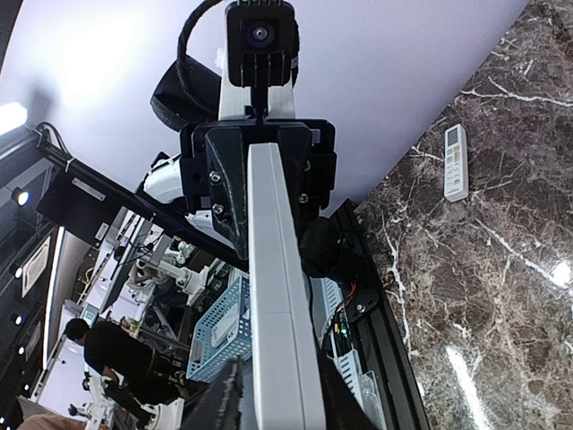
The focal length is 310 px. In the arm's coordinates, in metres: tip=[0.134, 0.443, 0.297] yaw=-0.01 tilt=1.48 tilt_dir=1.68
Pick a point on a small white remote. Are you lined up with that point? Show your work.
Small white remote: pixel (457, 183)
Going straight down, the gripper lands at: (519, 415)
Offset right in the picture ~ 0.083 m (as if seen from straight overhead; perspective puts the point's pixel left of the landing spot)
Offset up in the picture ~ 0.315 m
Picture right, in the arm's axes = (cos(yaw), sin(yaw)) = (cos(-0.01), sin(-0.01)) = (1.000, -0.010)
Picture up, in the arm's axes = (-sin(yaw), cos(yaw)) = (0.010, 1.000)
Move = offset right * picture right + offset up * picture up = 0.083 * (1.000, -0.010) + 0.315 * (0.010, 1.000) = (0.086, 0.314) m
Target = tip + move = (0.134, 0.443) + (0.086, 0.314) = (0.220, 0.757) m
Length of the move = sqrt(0.086**2 + 0.314**2) = 0.326 m
Lined up (within 0.02 m)? 0.326 >= 0.02, so no
